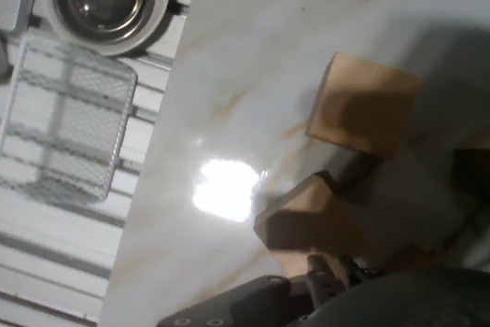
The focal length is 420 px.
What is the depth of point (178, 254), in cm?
35.8
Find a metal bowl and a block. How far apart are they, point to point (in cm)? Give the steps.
Metal bowl: pixel (108, 26), depth ≈ 33.8 cm
Block: pixel (368, 92), depth ≈ 28.6 cm
Gap in the image plane ≈ 20.3 cm
Depth gap = 33.8 - 28.6 = 5.2 cm
Distance = √(gap in the image plane² + depth gap²) = √(20.3² + 5.2²) = 21.0 cm
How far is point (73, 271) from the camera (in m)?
0.364
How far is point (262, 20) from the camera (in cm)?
34.4
